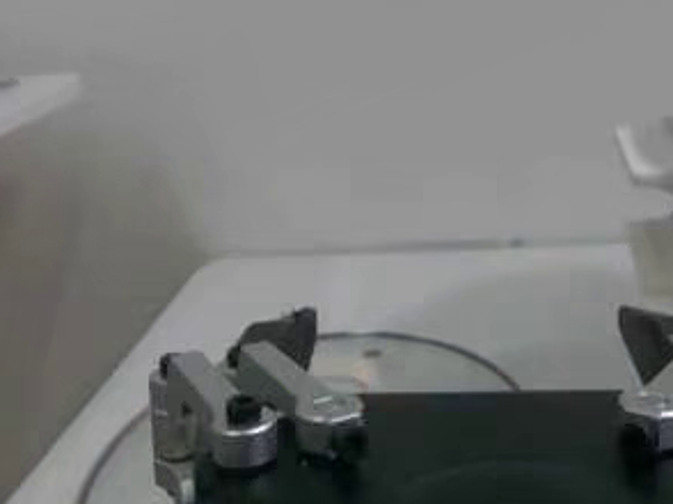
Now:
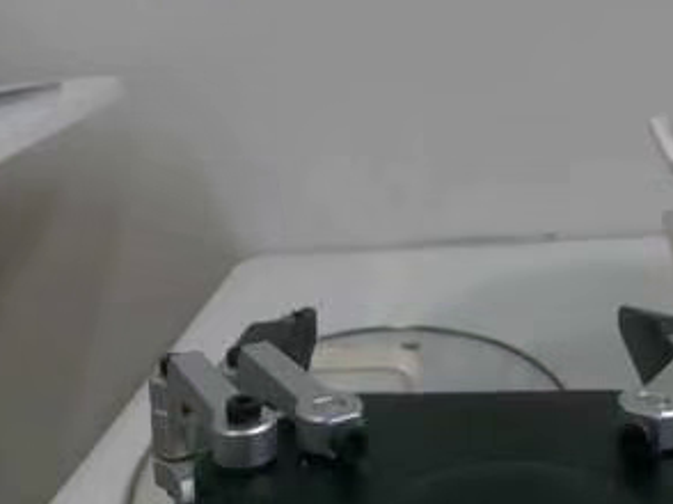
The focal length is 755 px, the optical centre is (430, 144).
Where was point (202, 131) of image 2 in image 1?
[167, 130]
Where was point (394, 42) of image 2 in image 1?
[364, 44]
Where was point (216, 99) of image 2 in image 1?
[181, 98]
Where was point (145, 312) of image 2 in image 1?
[105, 313]
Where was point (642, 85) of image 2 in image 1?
[611, 93]
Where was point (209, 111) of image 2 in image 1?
[174, 110]
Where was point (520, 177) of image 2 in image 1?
[488, 182]
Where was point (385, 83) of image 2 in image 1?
[354, 85]
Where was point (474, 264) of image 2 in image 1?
[441, 269]
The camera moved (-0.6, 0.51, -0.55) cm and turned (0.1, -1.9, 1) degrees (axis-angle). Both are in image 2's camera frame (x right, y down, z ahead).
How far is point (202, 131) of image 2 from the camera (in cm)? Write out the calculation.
Match in image 1: (167, 130)
Lens distortion: small
Corrected for the turn = (167, 130) rotated by (-0.1, 1.9, -1) degrees = (195, 136)
Parallax in x = 195 - 202 = -7 px, too small to triangulate
Estimated depth ≈ 75.8 cm
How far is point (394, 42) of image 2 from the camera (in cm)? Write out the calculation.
Match in image 1: (364, 44)
Lens distortion: small
Corrected for the turn = (364, 44) rotated by (-0.1, 1.9, -1) degrees = (387, 47)
Parallax in x = 387 - 394 = -7 px, too small to triangulate
Estimated depth ≈ 71.3 cm
